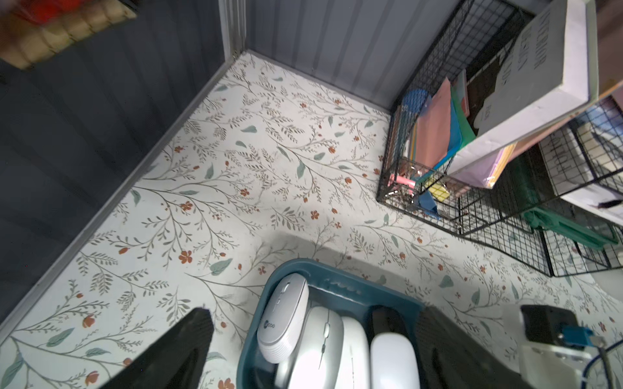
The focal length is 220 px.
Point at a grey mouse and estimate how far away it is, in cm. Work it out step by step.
Position in the image: (316, 363)
Opposite edges: (298, 345), (340, 356)
Size in the image = √((340 - 298)² + (356 - 345)²) = 43 px
True size ≈ 4.7 cm
Depth = focal length × true size / size in the image = 220 × 4.7 / 43 = 24.0 cm
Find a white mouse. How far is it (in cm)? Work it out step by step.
Position in the image: (282, 320)
Opposite edges: (263, 312), (303, 323)
Size in the image = √((303 - 263)² + (323 - 312)²) = 41 px
True size ≈ 4.3 cm
Depth = focal length × true size / size in the image = 220 × 4.3 / 41 = 23.1 cm
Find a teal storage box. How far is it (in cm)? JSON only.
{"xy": [342, 292], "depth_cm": 32.1}
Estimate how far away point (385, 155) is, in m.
0.488
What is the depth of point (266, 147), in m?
0.433
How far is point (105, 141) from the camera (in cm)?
32.8
